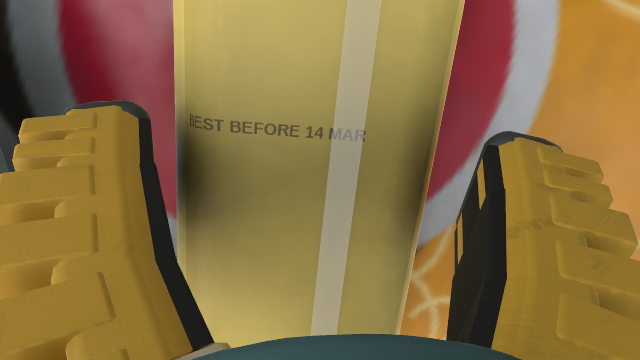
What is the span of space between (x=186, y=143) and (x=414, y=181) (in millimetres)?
55

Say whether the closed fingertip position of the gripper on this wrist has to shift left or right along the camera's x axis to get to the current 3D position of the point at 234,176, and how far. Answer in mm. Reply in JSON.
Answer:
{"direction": "left", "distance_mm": 20}

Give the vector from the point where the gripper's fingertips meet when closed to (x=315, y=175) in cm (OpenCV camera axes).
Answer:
(-0.1, -0.4, 0.1)

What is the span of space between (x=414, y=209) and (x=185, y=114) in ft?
0.198

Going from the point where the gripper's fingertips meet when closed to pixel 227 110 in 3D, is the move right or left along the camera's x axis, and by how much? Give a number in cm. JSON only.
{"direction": "left", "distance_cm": 2.0}

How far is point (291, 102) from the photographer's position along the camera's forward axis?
0.366 feet

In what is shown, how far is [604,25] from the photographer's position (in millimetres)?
172

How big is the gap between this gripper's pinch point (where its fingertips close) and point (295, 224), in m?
0.011

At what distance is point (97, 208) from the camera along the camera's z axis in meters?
0.081

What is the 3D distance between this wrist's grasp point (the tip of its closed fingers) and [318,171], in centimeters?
0.5

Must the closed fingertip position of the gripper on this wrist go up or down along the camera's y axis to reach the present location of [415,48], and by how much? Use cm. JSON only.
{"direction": "up", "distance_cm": 3.1}

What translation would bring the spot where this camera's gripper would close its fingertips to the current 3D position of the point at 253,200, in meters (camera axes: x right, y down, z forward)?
(-0.015, 0.002, 0.002)

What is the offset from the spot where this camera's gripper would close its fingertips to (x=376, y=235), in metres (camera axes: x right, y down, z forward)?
(0.015, 0.011, 0.008)

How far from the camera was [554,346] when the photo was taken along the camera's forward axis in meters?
0.069

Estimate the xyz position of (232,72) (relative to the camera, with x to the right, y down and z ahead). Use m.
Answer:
(-0.019, -0.023, 0.108)

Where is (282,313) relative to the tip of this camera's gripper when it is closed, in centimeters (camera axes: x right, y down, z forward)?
(-1.0, 3.3, 1.6)

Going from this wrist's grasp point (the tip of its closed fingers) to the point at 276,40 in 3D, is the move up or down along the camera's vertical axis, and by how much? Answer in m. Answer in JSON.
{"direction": "up", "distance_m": 0.032}

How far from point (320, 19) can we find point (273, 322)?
0.079 meters

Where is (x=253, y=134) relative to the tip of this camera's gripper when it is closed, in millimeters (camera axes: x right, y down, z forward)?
(-15, -13, -4)

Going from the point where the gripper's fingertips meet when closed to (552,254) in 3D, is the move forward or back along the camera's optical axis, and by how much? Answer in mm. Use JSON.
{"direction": "back", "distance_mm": 34}
